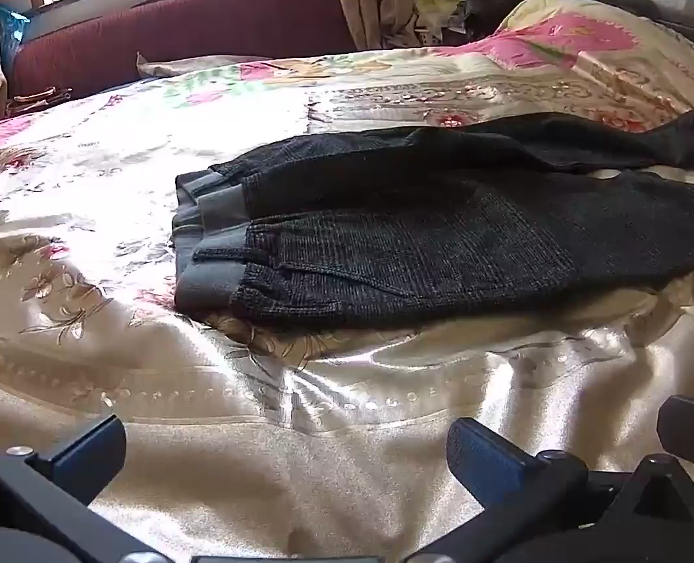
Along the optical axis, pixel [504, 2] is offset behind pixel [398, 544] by 127.9 cm.
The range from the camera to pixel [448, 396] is 23.3 cm.
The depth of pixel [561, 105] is 67.9 cm.
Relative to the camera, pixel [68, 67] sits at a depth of 180.6 cm.
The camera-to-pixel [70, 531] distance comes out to 5.9 cm.
